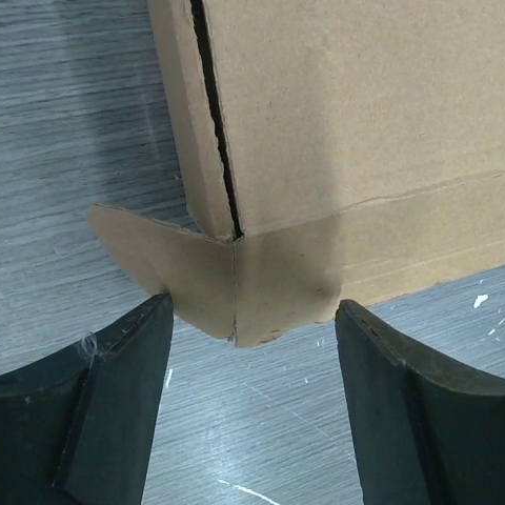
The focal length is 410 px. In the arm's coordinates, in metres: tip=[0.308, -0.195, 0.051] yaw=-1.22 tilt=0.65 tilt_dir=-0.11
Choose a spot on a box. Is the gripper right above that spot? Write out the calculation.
Box: pixel (378, 152)
Spot straight below the gripper: (250, 301)
Error right in the image ~ 0.030 m
Error up in the image ~ 0.054 m
Image right, in the arm's axes = (cos(yaw), sin(yaw)) = (cos(-1.22), sin(-1.22)) = (0.344, -0.939)
Image up, in the arm's axes = (-sin(yaw), cos(yaw)) = (0.939, 0.344)
Move = error right * image right + error up * image up = 0.030 * (0.344, -0.939) + 0.054 * (0.939, 0.344) = (0.061, -0.010) m
Target = tip + move = (0.308, -0.195) + (0.061, -0.010) = (0.369, -0.205) m
Length of the move = sqrt(0.061**2 + (-0.010)**2) = 0.062 m
Lined up (within 0.02 m)? 0.062 >= 0.02, so no
